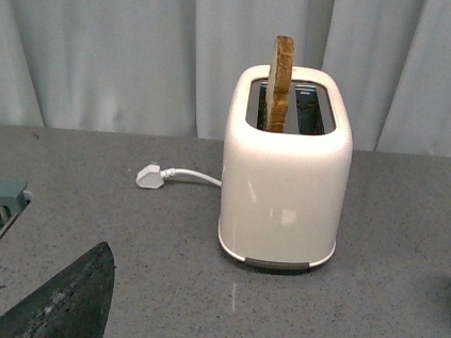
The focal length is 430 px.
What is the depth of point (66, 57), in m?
0.69
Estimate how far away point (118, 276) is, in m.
0.47
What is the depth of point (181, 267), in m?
0.48
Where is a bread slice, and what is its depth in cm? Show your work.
Location: (284, 52)
Edges: (273, 132), (284, 36)
Apparent size = √((284 - 273)² + (132 - 36)²) = 97 px
Physical size ≈ 9.6 cm
Depth = focal length · physical size / apparent size = 430 · 9.6 / 97 = 42.6 cm
